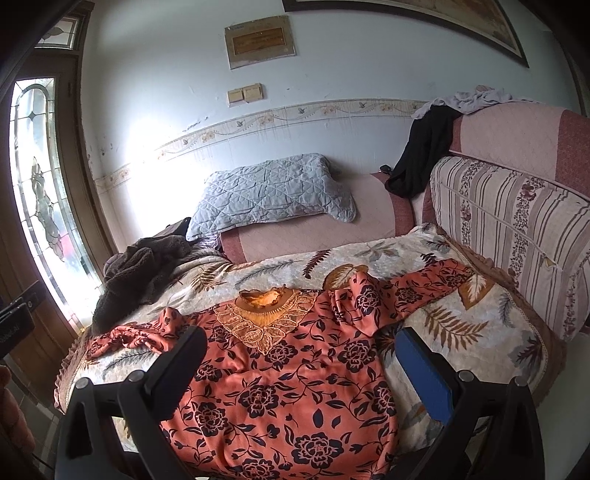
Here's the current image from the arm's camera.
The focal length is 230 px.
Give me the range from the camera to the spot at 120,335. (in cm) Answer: 49.3
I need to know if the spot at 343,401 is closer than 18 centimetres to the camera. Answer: No.
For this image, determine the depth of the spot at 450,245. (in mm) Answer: 713
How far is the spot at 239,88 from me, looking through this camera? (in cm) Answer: 84.4
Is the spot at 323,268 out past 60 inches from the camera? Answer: No.
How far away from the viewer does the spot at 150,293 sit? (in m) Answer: 0.698
